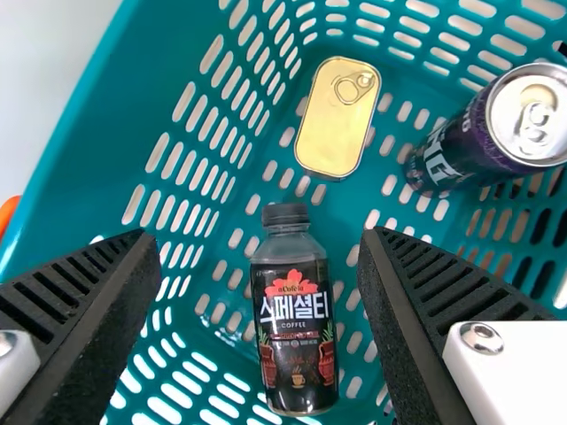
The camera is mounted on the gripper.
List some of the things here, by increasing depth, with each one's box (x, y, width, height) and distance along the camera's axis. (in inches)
dark purple soda can: [404, 62, 163, 135]; 7.0 in
teal plastic basket: [0, 0, 567, 425]; 8.2 in
gold sardine tin: [295, 57, 86, 124]; 11.5 in

